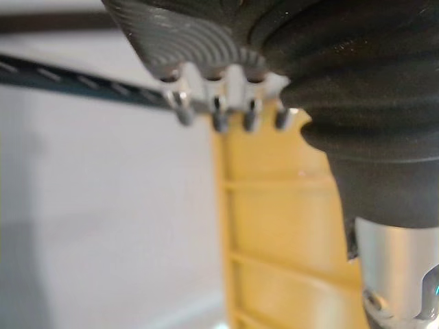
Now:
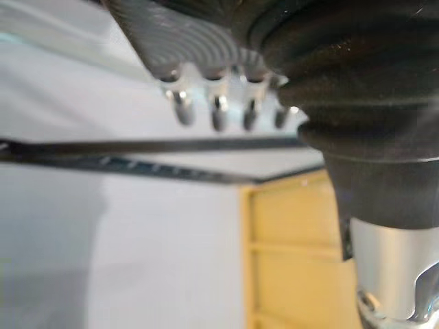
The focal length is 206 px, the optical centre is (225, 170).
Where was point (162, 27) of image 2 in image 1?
on the gripper
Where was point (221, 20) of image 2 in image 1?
on the gripper
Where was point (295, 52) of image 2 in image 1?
on the gripper
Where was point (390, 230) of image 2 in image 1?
on the gripper
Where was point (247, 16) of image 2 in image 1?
on the gripper
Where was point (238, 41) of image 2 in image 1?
on the gripper
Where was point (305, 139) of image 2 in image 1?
on the gripper
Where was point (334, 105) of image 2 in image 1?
on the gripper
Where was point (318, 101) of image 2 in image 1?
on the gripper
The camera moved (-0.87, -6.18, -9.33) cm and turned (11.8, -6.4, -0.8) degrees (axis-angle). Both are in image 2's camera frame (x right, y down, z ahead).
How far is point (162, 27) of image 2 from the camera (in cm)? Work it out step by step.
Same point in image 1: it moves with the camera, so can't triangulate
Depth ≈ 6.9 cm
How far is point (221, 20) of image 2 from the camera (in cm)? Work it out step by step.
Same point in image 1: it moves with the camera, so can't triangulate
Depth ≈ 6.4 cm
